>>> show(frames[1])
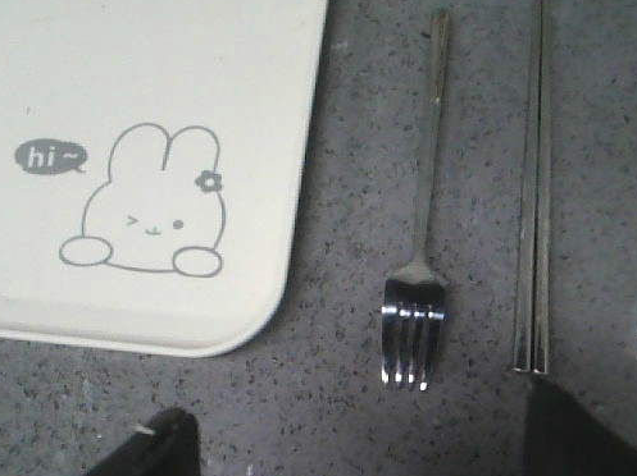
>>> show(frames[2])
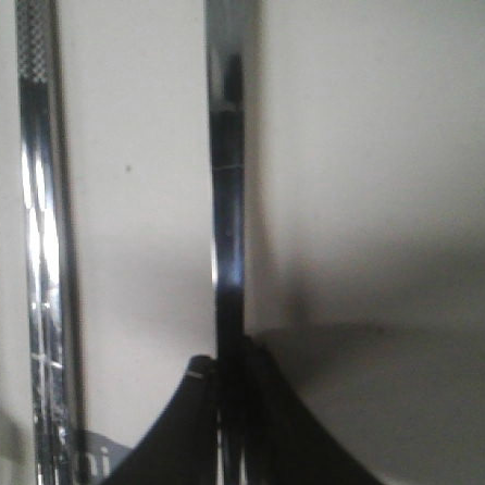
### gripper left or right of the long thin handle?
right

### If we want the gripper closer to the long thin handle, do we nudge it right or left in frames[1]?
right

